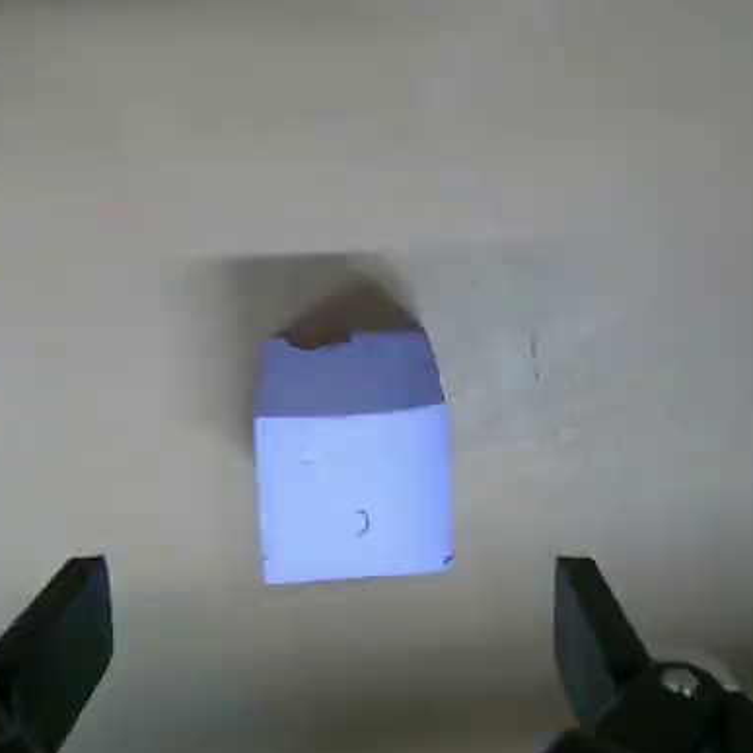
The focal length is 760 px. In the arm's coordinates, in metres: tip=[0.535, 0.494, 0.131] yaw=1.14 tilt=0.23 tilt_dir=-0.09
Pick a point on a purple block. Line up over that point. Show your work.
Purple block: at (353, 460)
Where the gripper would land: (333, 417)
Gap right in the picture ≈ 0.006 m
Gap up in the picture ≈ -0.013 m
Picture right, in the arm's axes = (cos(yaw), sin(yaw)) = (cos(1.14), sin(1.14)) = (0.418, 0.909)
Picture up, in the arm's axes = (-sin(yaw), cos(yaw)) = (-0.909, 0.418)
Move = gap right × picture right + gap up × picture up = 0.006 × (0.418, 0.909) + (-0.013) × (-0.909, 0.418) = (0.014, 0.000) m
Target = tip + move = (0.535, 0.494) + (0.014, 0.000) = (0.549, 0.494) m
Distance to move = √(0.014² + 0.000²) = 0.014 m
Lined up before the move (within 0.02 m)? 0.014 < 0.02, so yes
